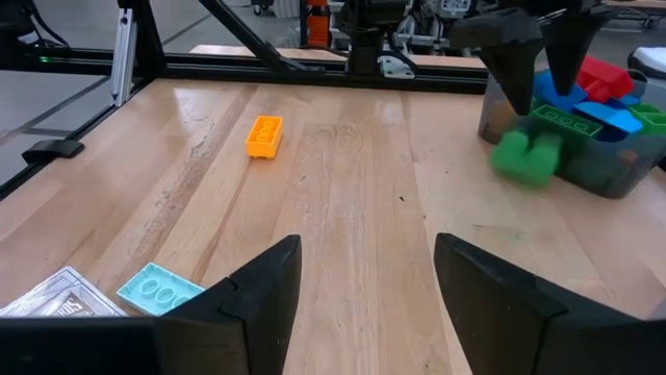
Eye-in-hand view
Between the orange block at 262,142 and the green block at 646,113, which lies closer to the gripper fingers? The orange block
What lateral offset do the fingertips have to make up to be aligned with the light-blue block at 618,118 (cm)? Right 28.9 cm
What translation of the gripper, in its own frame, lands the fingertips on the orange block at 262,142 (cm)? Left 9.3 cm; down 2.9 cm; forward 28.4 cm
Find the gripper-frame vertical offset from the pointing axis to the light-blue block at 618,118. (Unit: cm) Up 0.3 cm
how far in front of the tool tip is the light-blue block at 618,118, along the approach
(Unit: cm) 26.1 cm
